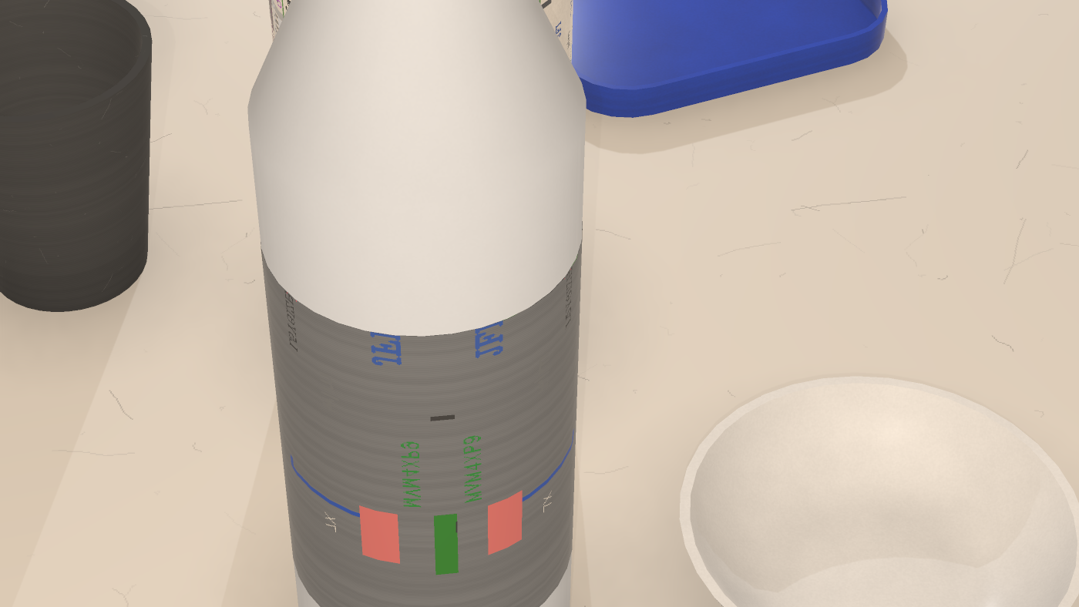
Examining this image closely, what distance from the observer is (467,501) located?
0.51 metres

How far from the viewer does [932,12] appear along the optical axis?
0.83m

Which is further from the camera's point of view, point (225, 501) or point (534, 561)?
point (225, 501)

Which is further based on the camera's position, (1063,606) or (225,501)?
(225,501)

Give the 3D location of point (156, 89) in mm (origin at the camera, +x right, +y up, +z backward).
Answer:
(-143, 80, -785)

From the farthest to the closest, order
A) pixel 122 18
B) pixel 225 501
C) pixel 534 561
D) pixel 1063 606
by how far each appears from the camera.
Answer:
pixel 122 18
pixel 225 501
pixel 1063 606
pixel 534 561

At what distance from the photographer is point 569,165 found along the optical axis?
0.46 meters

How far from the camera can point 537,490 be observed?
1.707 ft

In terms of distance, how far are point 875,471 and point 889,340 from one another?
66 mm

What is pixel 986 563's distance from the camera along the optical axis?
2.004 ft

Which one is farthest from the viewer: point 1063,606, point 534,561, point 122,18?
point 122,18

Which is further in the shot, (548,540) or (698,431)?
(698,431)

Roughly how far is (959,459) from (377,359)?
228mm

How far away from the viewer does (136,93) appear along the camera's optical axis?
25.57 inches

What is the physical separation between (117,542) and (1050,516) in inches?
10.72

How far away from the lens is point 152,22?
2.680 feet

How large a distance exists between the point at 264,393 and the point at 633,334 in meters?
0.12

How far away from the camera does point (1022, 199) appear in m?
0.74

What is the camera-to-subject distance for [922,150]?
2.501 ft

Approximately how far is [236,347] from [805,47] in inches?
9.83

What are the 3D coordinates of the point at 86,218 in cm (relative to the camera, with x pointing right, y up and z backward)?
(-14.3, 2.7, -66.5)

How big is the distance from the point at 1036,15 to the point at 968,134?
3.40 inches

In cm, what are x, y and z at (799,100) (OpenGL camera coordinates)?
(9.7, 7.6, -78.4)
